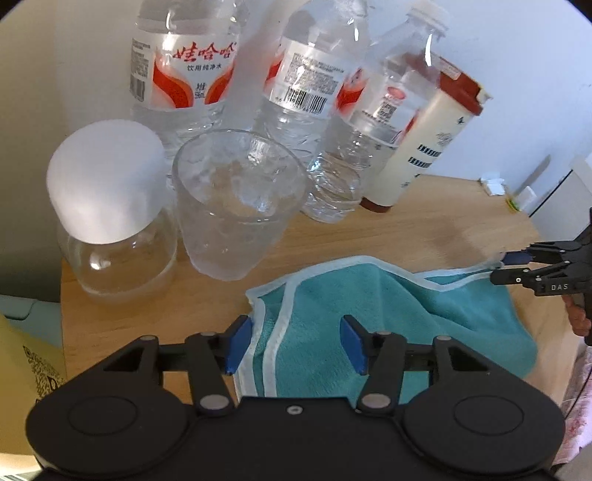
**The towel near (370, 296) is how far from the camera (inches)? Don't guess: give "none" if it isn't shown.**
8.9 in

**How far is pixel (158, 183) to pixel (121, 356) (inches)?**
3.3 in

